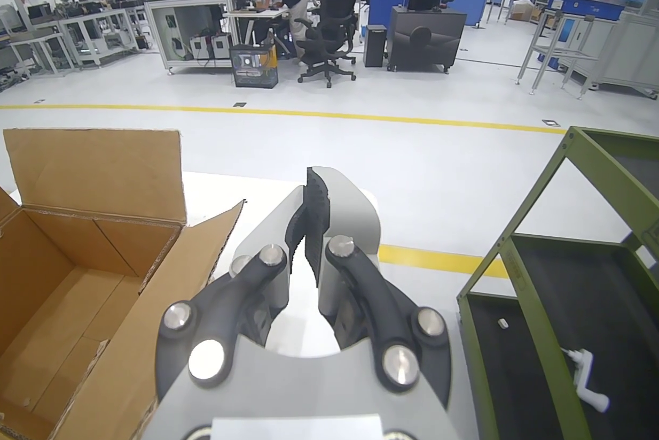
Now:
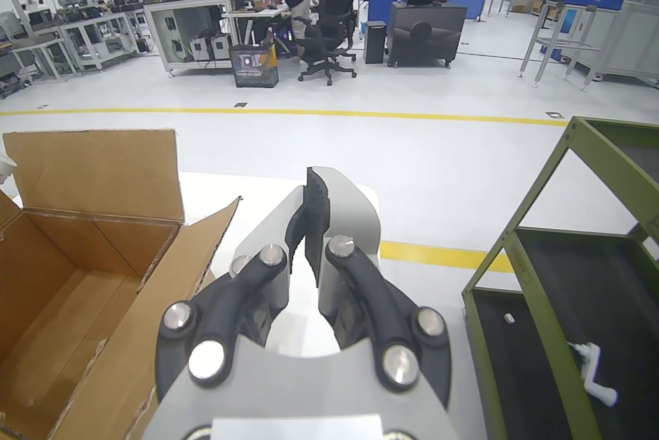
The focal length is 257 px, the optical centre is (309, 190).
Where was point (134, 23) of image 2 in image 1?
[134, 20]
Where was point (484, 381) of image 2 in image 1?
[477, 385]
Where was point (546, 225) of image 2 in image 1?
[542, 233]
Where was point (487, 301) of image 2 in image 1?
[482, 306]
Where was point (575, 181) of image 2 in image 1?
[571, 189]
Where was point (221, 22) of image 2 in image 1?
[222, 21]
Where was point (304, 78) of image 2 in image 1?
[304, 79]
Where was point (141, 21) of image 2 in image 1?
[141, 17]
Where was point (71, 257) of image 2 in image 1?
[69, 255]
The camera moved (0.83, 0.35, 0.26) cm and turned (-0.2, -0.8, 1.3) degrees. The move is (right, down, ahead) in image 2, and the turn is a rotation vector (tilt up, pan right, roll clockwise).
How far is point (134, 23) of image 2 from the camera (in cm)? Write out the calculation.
Match in image 1: (134, 20)
Lens distortion: too large to triangulate
Depth by eye ≈ 430.7 cm
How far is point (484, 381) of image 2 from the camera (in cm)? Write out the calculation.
Match in image 1: (477, 385)
Lens distortion: too large to triangulate
Depth by eye ≈ 68.3 cm
